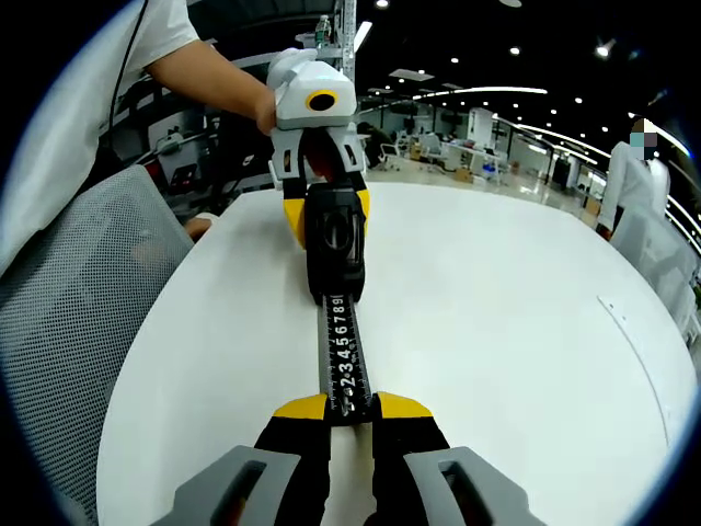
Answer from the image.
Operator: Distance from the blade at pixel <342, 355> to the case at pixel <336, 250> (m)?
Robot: 0.081 metres
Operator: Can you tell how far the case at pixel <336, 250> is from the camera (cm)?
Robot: 17.8 centimetres
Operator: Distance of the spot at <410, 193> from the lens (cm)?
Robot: 46.2 centimetres
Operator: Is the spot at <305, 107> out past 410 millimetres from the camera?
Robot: no
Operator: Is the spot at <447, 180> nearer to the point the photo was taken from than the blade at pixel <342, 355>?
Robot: no
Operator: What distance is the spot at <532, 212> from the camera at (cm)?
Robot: 44.6 centimetres
